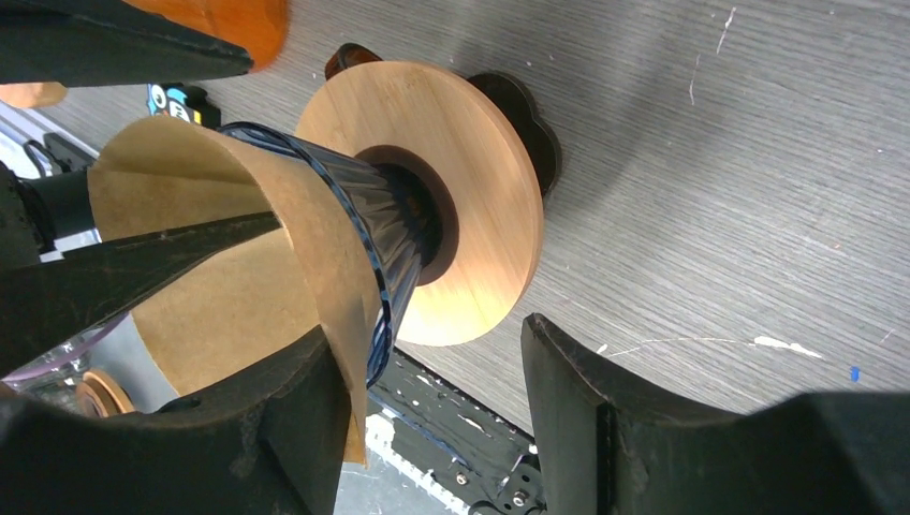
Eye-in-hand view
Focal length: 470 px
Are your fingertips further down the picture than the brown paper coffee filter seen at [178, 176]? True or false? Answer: true
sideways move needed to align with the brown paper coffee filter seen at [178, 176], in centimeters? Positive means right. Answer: -9
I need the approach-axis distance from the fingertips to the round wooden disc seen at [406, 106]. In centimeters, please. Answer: 7
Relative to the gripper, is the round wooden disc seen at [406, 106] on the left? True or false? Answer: true
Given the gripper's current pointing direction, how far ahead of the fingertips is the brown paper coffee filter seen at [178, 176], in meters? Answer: 0.04
